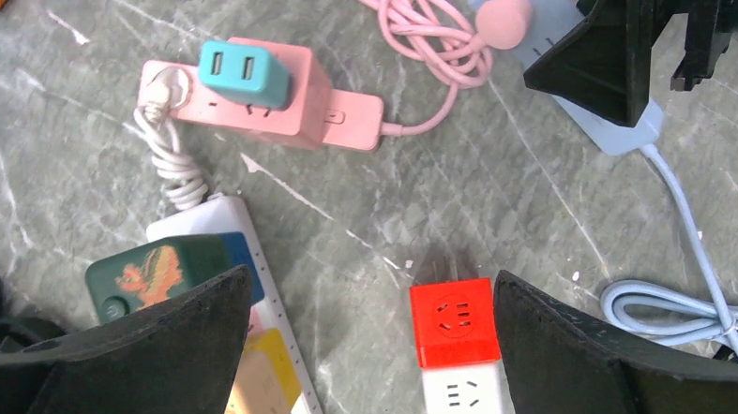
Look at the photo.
> If a robot misplaced the pale blue-grey power strip onto the pink round plug's location, which direction in the image fixes it, left or right?
Right
> Drawing a vertical line through the pale blue-grey power strip, how many of the pink round plug and the pale blue-grey power strip lie strictly to its left in the picture: none or one?
One
> Viewing this photo on a small screen that starts at the top and scrolls down, which of the pink round plug or the pale blue-grey power strip comes into view last?
The pale blue-grey power strip
